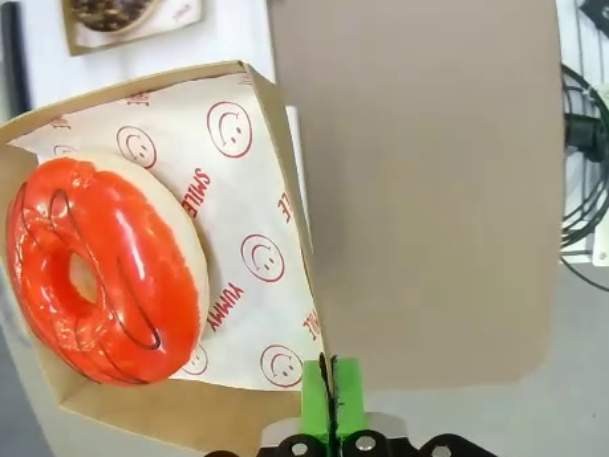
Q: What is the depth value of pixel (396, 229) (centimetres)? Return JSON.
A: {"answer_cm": 44.7}
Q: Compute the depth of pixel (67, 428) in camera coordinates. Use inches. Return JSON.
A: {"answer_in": 69.5}
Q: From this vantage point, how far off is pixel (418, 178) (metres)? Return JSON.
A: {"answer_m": 0.431}
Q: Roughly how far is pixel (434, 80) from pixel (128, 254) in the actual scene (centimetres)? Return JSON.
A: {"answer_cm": 34.4}
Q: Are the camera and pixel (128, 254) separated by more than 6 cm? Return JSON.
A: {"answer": true}
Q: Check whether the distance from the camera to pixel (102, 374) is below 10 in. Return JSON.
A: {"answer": true}
